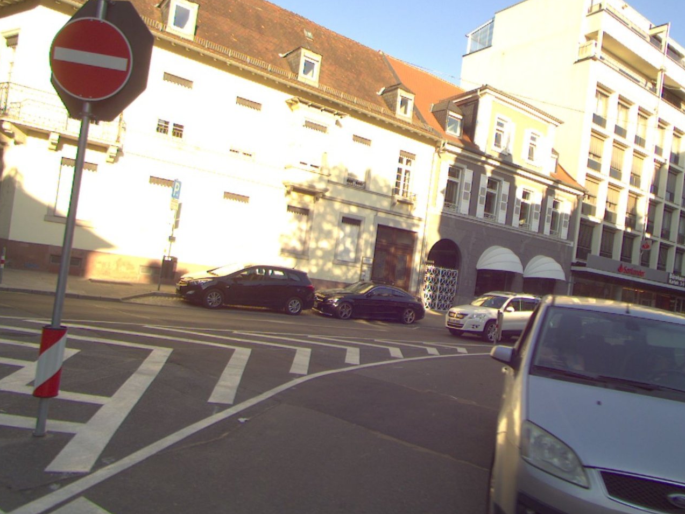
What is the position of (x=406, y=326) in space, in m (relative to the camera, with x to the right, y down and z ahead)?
(2.45, 2.53, 19.94)

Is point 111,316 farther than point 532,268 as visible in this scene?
No

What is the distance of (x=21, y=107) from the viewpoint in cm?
1781

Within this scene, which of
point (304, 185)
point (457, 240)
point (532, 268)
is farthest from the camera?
point (532, 268)

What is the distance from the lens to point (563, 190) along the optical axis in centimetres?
3188

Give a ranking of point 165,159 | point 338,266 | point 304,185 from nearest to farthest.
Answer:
point 165,159 → point 304,185 → point 338,266

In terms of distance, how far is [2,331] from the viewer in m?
8.16

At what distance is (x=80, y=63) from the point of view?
13.5ft

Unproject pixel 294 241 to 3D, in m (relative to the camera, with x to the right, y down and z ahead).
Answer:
(-1.99, -0.62, 22.79)

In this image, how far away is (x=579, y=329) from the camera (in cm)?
460

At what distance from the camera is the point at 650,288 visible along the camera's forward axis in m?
38.2

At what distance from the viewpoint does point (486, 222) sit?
2851cm

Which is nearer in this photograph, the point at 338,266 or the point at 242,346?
the point at 242,346

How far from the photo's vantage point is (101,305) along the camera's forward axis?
13727 mm

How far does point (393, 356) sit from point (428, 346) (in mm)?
2735

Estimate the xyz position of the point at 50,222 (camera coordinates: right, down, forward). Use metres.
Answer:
(-9.31, -1.07, 18.08)

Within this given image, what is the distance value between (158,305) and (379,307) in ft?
24.7

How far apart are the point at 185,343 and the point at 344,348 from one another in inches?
131

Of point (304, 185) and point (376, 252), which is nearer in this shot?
point (304, 185)

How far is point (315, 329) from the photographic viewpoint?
14480mm

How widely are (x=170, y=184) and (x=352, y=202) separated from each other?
781cm

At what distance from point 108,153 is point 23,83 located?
312 cm

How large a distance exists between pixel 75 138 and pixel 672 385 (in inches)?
724
